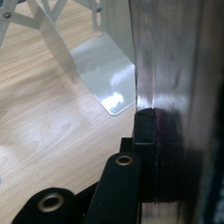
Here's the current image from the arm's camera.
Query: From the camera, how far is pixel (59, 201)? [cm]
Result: 6.2 centimeters.
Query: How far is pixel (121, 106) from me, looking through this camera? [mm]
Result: 338 millimeters.
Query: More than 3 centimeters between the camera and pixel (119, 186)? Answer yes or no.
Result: Yes.
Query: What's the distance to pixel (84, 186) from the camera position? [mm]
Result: 299 millimeters.
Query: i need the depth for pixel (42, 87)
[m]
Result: 0.346 meters.
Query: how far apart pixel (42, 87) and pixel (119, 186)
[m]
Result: 0.308 meters.
